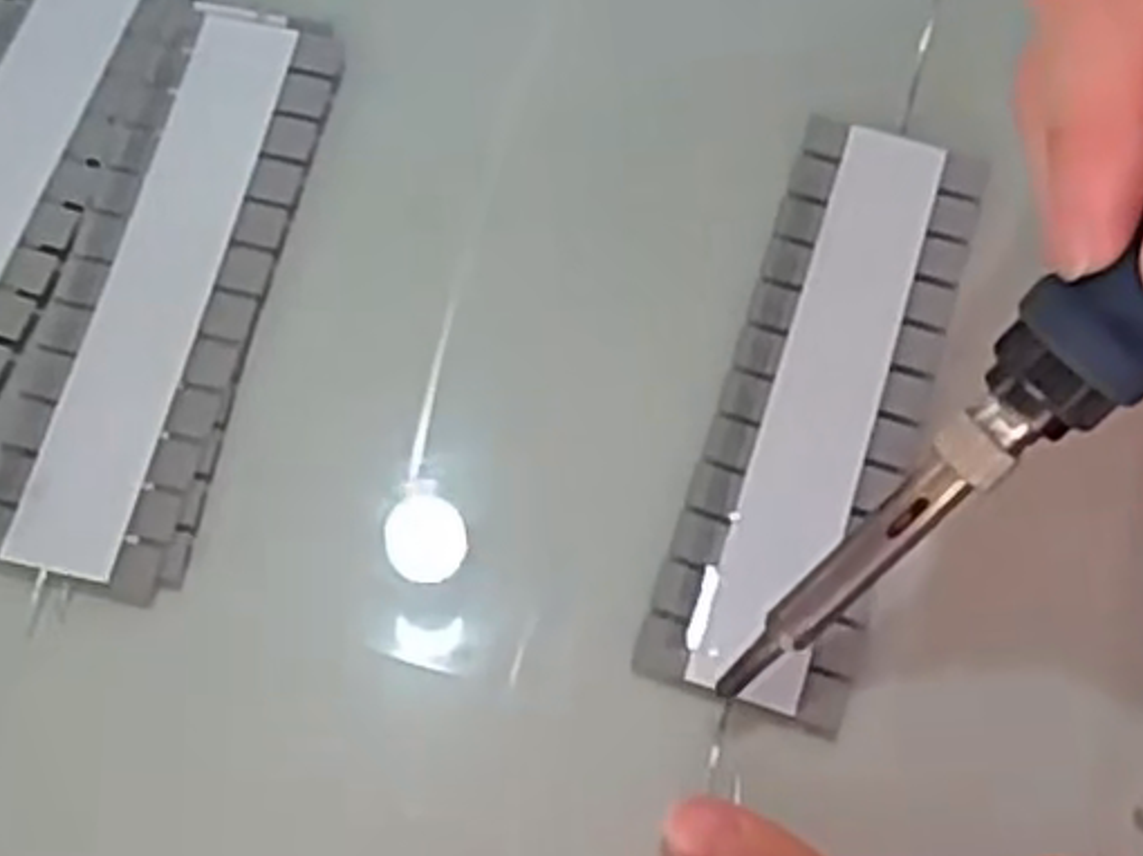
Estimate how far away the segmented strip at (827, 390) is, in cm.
28.8
